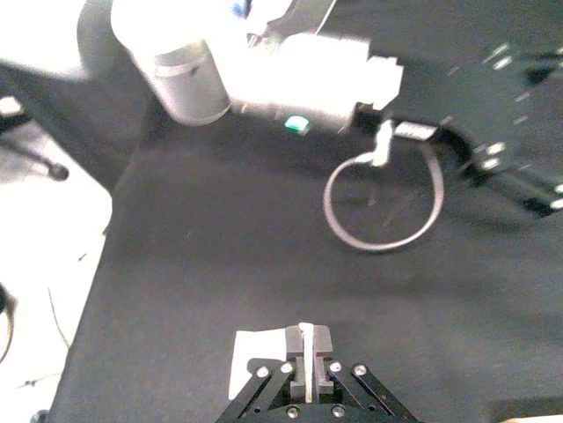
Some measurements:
**Question:** For point (17, 215) and point (447, 259), whose distance to the camera is larger?
**Answer:** Point (17, 215).

**Question:** For point (29, 368) and point (243, 288), whose distance to the camera is larger?
**Answer:** Point (29, 368).

**Question:** For point (36, 351) and point (420, 55), whose distance to the camera is larger?
**Answer:** Point (36, 351).

**Question:** Tell me the distance between the camera and point (91, 166).
**Answer:** Approximately 40.4 inches.

**Question:** Any idea how far point (29, 368) is from point (91, 166)?
**Answer:** Approximately 23.7 inches.

**Question:** How far from point (420, 55) is point (447, 259)?
**Answer:** Approximately 12.2 inches.

